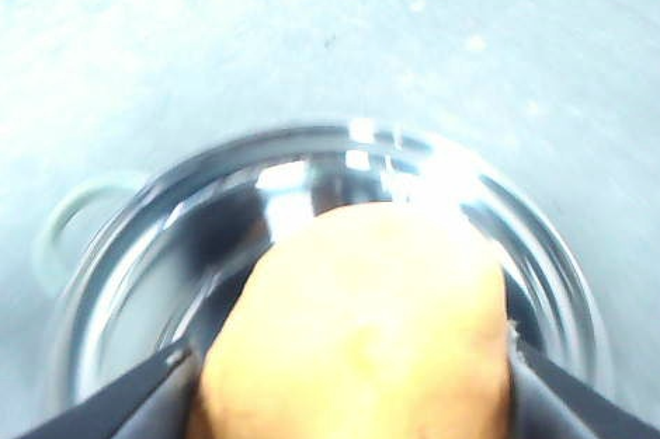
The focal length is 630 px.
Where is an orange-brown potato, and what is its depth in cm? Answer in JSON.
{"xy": [355, 385], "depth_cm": 9.5}
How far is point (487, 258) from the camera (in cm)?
12.2
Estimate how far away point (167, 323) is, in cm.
31.5
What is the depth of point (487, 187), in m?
0.287
